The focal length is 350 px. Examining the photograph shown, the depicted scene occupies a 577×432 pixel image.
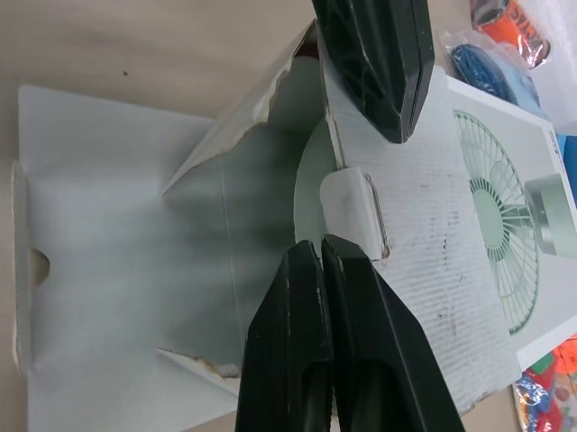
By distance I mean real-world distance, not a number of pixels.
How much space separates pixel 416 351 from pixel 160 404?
115mm

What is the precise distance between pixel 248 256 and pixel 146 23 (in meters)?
0.125

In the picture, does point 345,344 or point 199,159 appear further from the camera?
point 199,159

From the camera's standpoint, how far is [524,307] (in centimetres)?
16.4

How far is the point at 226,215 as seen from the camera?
0.172 m

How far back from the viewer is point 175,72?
175 mm

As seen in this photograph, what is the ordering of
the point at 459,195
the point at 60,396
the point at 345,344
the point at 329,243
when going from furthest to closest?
1. the point at 459,195
2. the point at 60,396
3. the point at 329,243
4. the point at 345,344

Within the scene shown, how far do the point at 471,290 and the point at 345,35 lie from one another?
105 mm

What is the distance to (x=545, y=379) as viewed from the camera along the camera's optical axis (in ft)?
1.012

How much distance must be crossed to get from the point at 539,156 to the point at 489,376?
0.162m

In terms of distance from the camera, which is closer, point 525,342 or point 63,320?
point 63,320

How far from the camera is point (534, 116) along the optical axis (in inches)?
9.44

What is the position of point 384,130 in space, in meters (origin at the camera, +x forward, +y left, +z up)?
(0.123, -0.033, 0.031)

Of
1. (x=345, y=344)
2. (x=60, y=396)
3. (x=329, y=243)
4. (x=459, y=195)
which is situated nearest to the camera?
(x=345, y=344)

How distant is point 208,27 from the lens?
19.3 centimetres

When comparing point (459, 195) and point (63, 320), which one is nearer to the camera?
point (63, 320)

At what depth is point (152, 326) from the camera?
14.2 cm

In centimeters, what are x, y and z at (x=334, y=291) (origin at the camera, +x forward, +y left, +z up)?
(7.5, -0.9, -1.5)

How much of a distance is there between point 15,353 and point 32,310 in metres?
0.014

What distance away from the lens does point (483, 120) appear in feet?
0.615

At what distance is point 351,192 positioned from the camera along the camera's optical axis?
0.109 metres

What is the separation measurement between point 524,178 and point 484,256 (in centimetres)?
8.1

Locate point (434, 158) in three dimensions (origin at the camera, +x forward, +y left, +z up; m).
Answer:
(0.145, -0.059, 0.025)
